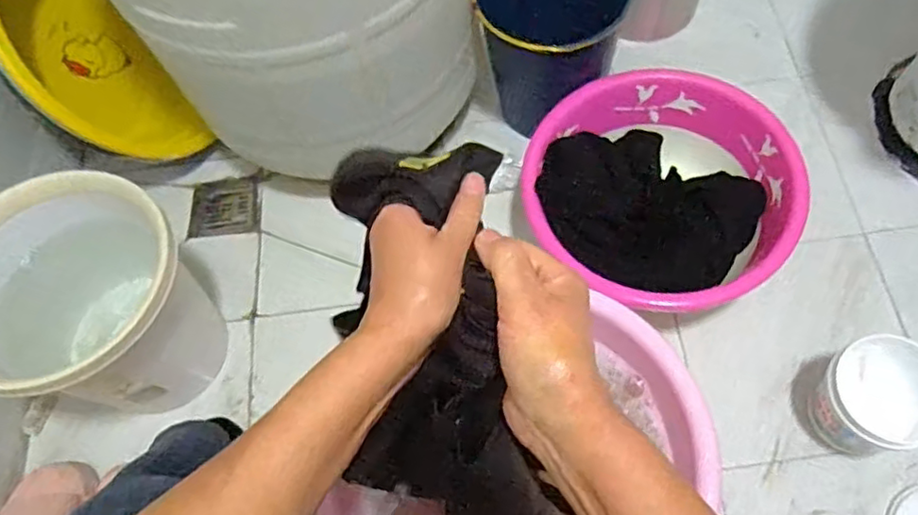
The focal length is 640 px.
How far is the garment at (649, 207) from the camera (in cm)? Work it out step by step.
Edges: (545, 152), (747, 249)
Physical size ≈ 31.0 cm
Size in the image = sqrt((747 - 545)^2 + (249 - 152)^2) = 224 px
Distance = focal length * physical size / size in the image = 640 * 31.0 / 224 = 88.6 cm
